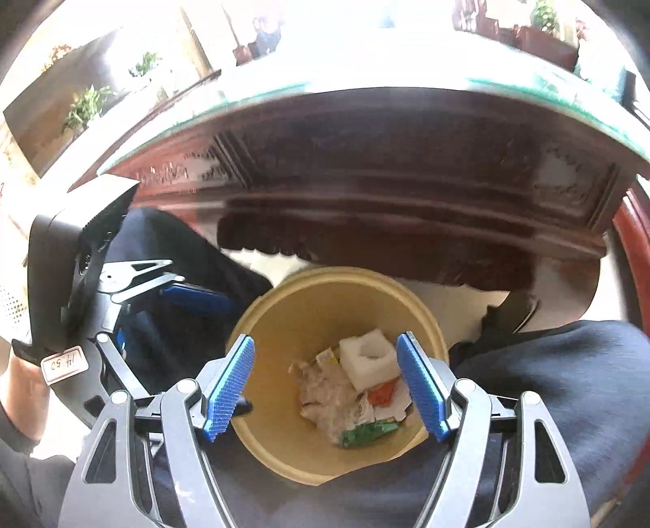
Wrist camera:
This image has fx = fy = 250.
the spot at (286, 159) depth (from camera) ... 26 centimetres
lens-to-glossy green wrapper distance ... 40 centimetres
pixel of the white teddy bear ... not visible
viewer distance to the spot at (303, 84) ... 16 centimetres
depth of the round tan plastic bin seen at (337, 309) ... 41 centimetres
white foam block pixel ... (368, 358)
